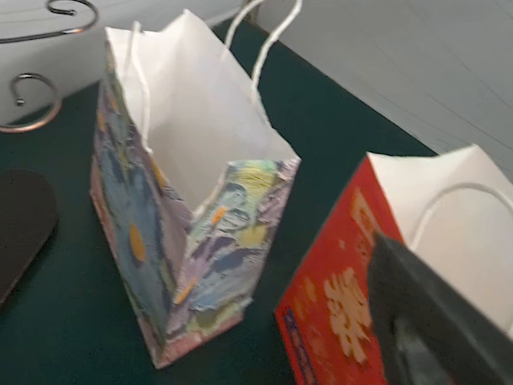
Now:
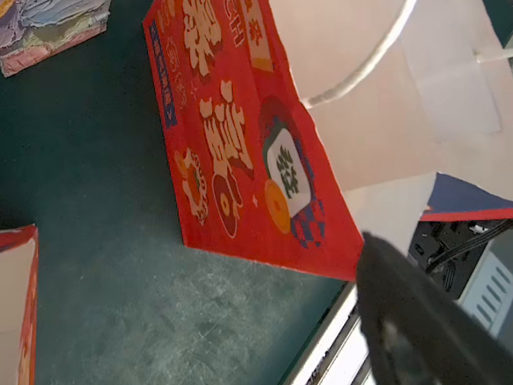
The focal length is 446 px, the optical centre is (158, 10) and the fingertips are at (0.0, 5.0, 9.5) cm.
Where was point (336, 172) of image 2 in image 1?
out of view
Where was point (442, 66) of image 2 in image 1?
out of view
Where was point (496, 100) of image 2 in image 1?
out of view
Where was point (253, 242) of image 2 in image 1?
out of view
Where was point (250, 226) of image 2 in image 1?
out of view
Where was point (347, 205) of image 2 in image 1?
out of view
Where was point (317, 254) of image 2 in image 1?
out of view
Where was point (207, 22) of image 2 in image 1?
[356, 304]
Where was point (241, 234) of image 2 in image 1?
out of view
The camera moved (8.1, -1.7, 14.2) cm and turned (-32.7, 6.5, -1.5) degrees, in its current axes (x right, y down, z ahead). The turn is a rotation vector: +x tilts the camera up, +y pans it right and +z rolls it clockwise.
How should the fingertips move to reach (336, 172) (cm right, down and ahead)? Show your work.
Match in image 1: out of view, so can't triangulate
Estimated depth ≈ 24.4 cm
Right of the camera ≈ 9.8 cm
Down from the camera ≈ 8.3 cm
From the fingertips = (right, down, depth) − fingertips = (9.8, 8.3, 24.4) − (0.0, 5.0, 9.5) = (9.8, 3.3, 14.9) cm
Between the fingers? no
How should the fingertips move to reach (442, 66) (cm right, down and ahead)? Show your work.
Match in image 1: out of view, so can't triangulate
Estimated depth ≈ 24.6 cm
Right of the camera ≈ 15.7 cm
Down from the camera ≈ 2.9 cm
From the fingertips = (right, down, depth) − fingertips = (15.7, 2.9, 24.6) − (0.0, 5.0, 9.5) = (15.7, -2.1, 15.1) cm
Between the fingers? no
